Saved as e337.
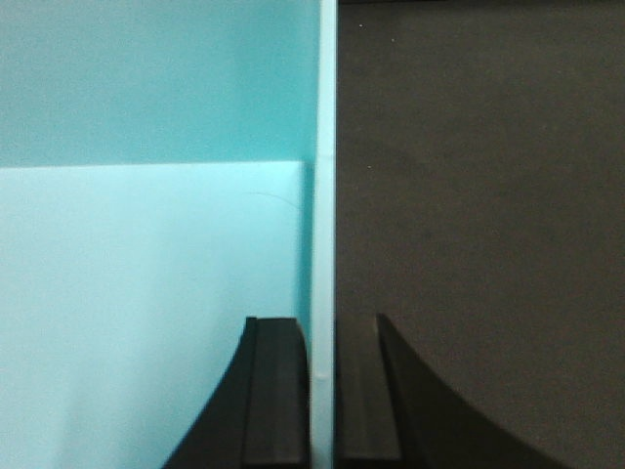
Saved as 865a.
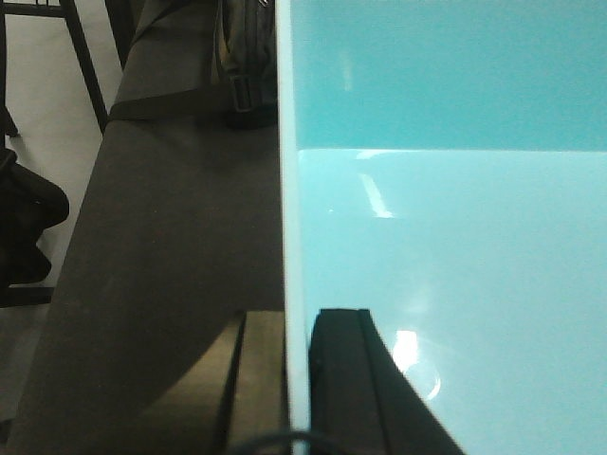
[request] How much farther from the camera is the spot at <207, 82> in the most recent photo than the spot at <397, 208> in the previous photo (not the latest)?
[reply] 9.3 in
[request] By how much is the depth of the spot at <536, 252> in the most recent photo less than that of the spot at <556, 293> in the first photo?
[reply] 9.8 in
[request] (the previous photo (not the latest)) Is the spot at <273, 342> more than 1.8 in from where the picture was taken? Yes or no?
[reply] yes
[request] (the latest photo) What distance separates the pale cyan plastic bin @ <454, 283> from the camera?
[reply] 8.3 in
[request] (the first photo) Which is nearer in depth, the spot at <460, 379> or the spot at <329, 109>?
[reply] the spot at <329, 109>
